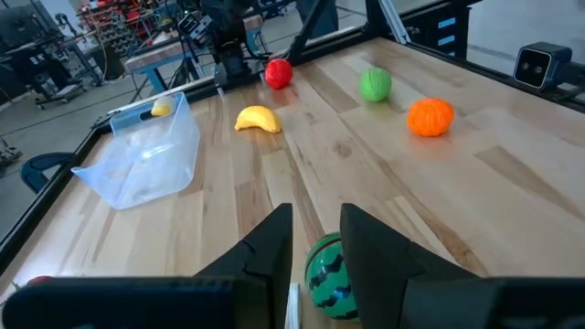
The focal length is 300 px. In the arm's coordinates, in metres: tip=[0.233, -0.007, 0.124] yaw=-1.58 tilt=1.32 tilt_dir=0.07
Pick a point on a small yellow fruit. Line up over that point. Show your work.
Small yellow fruit: at (257, 117)
Spot straight below the gripper: below the image
Error right in the image ≈ -0.111 m
Error up in the image ≈ 0.378 m
Image right, in the arm's axes = (cos(yaw), sin(yaw)) = (cos(-1.58), sin(-1.58)) = (-0.009, -1.000)
Image up, in the arm's axes = (-sin(yaw), cos(yaw)) = (1.000, -0.009)
Move = error right × image right + error up × image up = -0.111 × (-0.009, -1.000) + 0.378 × (1.000, -0.009) = (0.379, 0.108) m
New position = tip + move = (0.233, -0.007) + (0.379, 0.108) = (0.612, 0.101) m
Length of the move = √(0.379² + 0.108²) = 0.394 m
Lined up before moving (within 0.02 m)? 0.394 ≥ 0.02, so no
